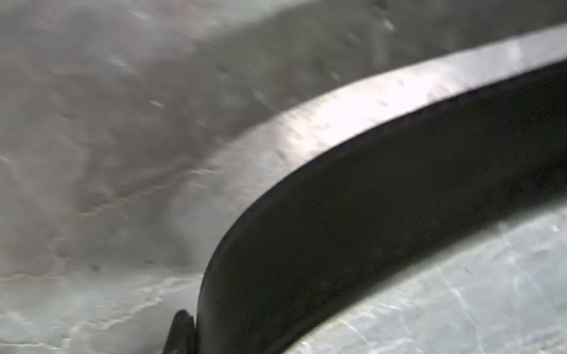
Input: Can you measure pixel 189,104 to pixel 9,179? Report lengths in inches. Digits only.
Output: 2.1
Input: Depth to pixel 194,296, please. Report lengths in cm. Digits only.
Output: 11.3
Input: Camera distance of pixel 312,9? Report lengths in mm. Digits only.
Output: 83
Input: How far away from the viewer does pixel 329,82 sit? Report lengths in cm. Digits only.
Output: 9.2
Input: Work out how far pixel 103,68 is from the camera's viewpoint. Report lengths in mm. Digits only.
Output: 78
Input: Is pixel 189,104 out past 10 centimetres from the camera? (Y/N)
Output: N
